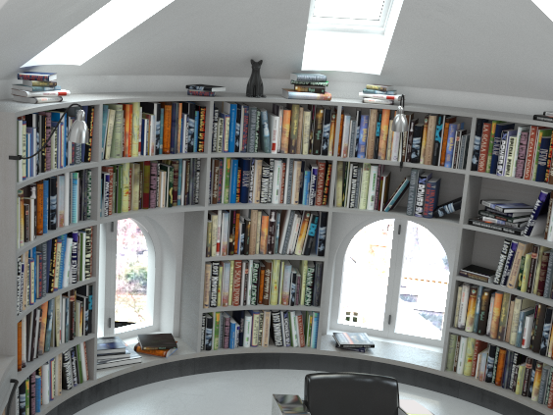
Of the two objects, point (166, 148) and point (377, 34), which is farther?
point (377, 34)

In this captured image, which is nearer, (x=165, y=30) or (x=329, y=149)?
(x=165, y=30)

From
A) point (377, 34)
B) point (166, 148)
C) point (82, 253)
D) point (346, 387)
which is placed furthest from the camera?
point (377, 34)

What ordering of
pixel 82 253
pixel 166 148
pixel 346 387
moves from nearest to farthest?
pixel 346 387 → pixel 82 253 → pixel 166 148

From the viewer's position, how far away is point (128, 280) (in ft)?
87.7

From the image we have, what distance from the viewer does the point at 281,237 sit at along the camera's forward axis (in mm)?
6484

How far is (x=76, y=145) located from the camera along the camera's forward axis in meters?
5.30

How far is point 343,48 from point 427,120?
0.80 meters

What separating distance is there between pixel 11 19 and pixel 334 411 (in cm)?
264

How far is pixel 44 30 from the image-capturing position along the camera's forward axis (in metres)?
4.44

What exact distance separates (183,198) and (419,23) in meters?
1.98

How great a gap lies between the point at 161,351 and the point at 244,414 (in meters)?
0.81

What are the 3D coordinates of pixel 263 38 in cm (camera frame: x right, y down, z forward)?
(-9, -114, 593)

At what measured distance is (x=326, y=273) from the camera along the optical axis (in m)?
6.50

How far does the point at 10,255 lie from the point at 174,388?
1.96 metres

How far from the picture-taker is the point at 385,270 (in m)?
31.3

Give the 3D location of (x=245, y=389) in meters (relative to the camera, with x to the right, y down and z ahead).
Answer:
(-0.22, 1.31, 6.24)

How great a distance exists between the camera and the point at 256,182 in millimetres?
6344

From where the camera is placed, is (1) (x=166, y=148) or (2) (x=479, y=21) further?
(1) (x=166, y=148)

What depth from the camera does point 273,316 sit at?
21.6 feet

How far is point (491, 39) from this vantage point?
563 centimetres

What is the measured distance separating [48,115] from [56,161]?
0.98 feet

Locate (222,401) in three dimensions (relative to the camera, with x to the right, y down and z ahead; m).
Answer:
(-0.38, 1.35, 6.00)
